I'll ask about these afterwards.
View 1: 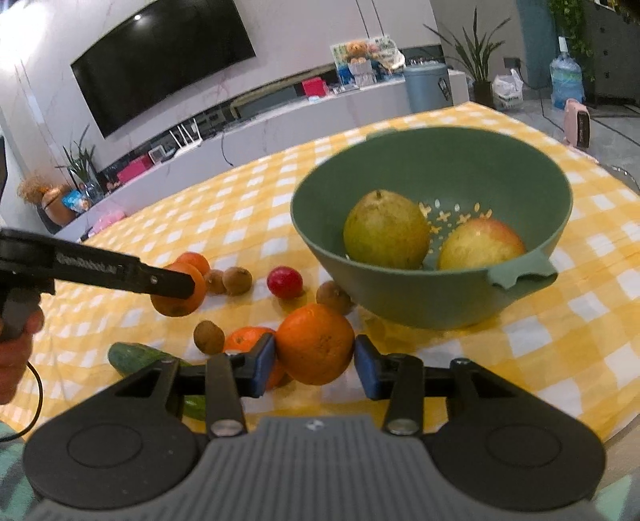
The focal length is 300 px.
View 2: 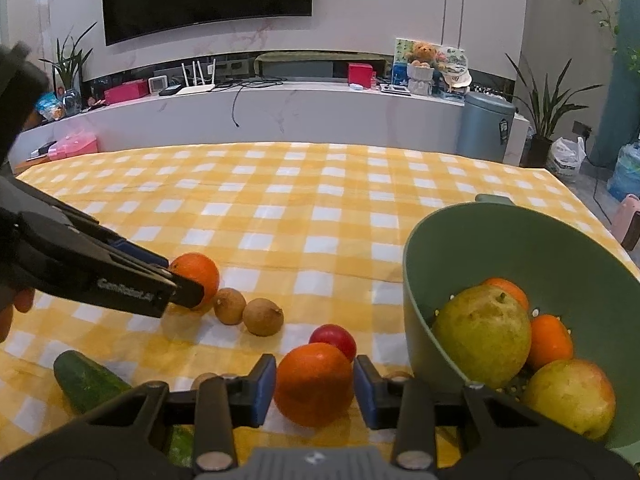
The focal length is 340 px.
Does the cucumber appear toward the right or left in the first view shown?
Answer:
Left.
